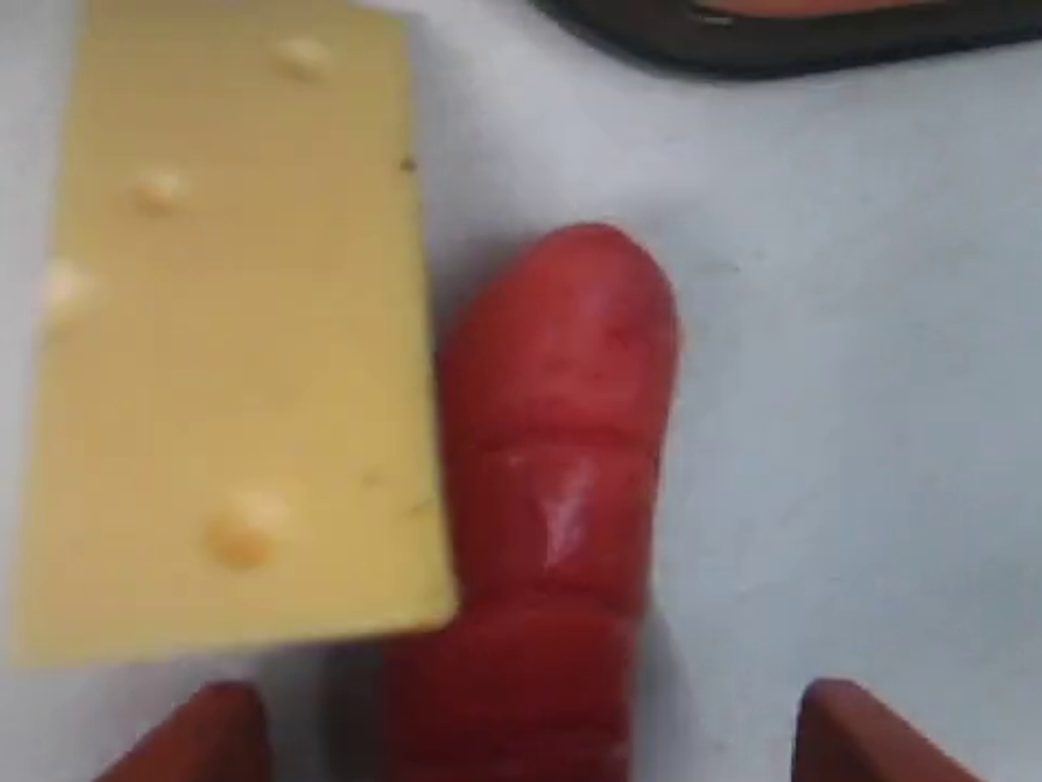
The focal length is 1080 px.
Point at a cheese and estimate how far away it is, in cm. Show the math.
Location: (231, 488)
Endpoints: (45, 331), (427, 331)
Size in the image = 427 - 45 = 382 px
True size ≈ 3.1 cm
Depth = focal length × true size / size in the image = 1080 × 3.1 / 382 = 8.8 cm
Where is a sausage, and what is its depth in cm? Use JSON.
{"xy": [506, 723], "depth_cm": 11.1}
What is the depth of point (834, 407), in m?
0.147
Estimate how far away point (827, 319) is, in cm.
14.4
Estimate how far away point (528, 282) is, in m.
0.112
